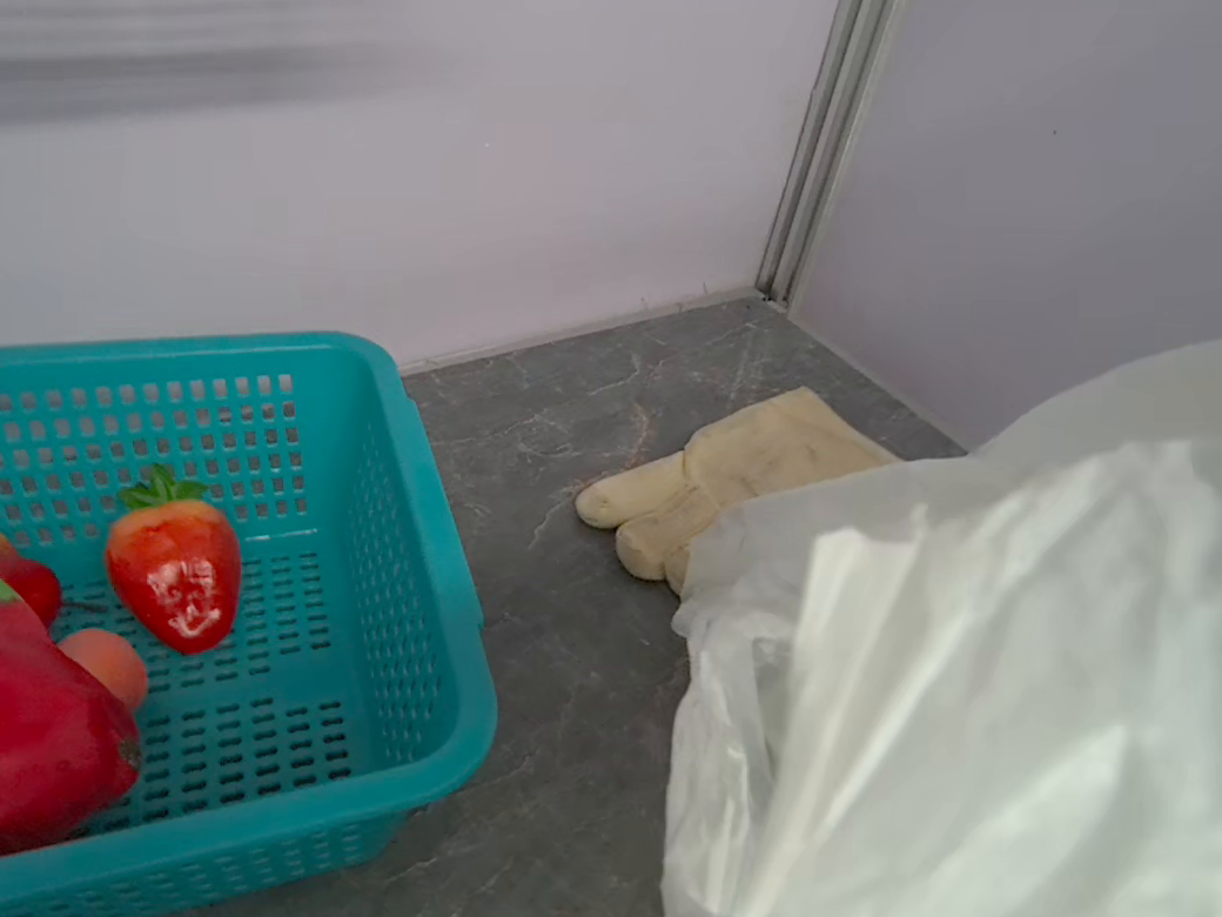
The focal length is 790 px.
Considering only the large red fruit located at (172,548) and the beige glove located at (783,444), is the beige glove located at (783,444) in the foreground or the background?
Answer: the background
If the robot visits the large red fruit located at (172,548) first and then the beige glove located at (783,444), which way does it travel between them, left or right?
Answer: right
Is the beige glove located at (783,444) the wrong answer to 'which is more to the right in this image, the beige glove located at (783,444) or the large red fruit located at (172,548)?'
Answer: no
